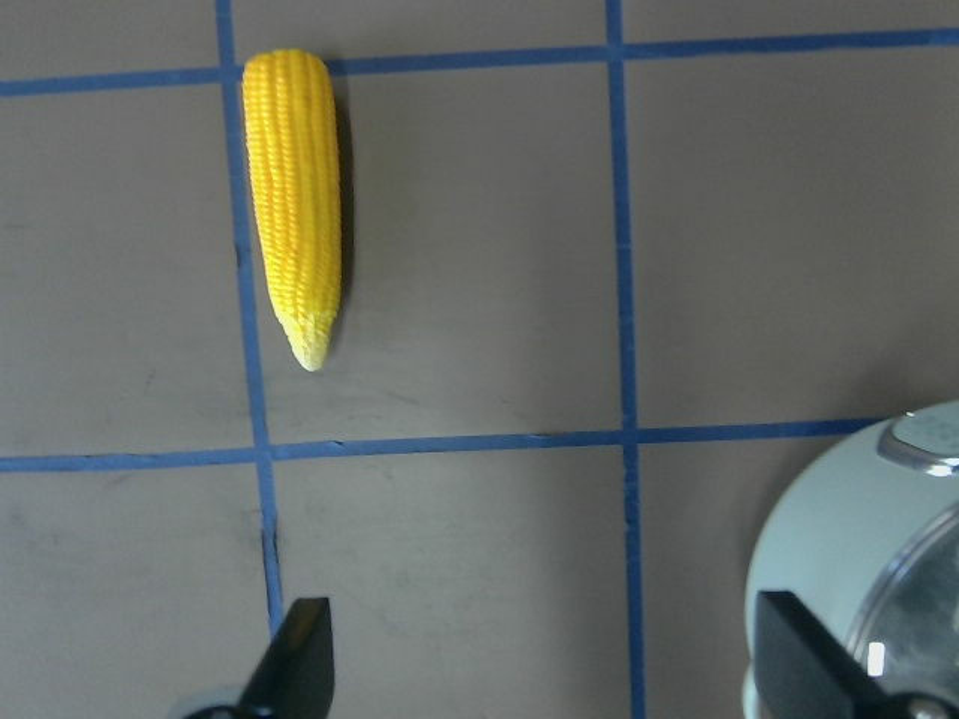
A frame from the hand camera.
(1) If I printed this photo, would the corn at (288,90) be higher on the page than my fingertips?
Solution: Yes.
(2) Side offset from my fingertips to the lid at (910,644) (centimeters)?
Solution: My estimate is 23.8cm right.
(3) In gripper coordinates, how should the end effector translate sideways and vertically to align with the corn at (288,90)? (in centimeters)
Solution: Move 12.2cm left and 18.5cm up.
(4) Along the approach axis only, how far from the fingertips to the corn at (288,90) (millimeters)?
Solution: About 249mm.
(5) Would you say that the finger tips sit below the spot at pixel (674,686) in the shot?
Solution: No.
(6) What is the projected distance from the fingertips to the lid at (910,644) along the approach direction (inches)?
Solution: 9.1in along the approach axis.
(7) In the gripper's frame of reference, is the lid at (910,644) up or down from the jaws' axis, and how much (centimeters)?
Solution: You'd move 13.4cm down.
